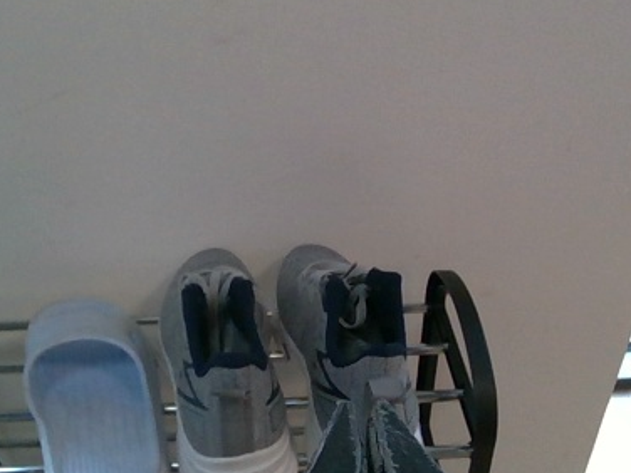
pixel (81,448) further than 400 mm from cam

Yep

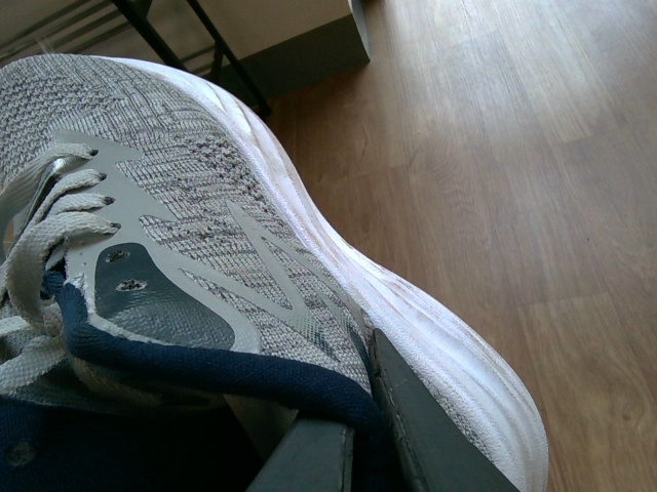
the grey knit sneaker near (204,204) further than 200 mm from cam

Nope

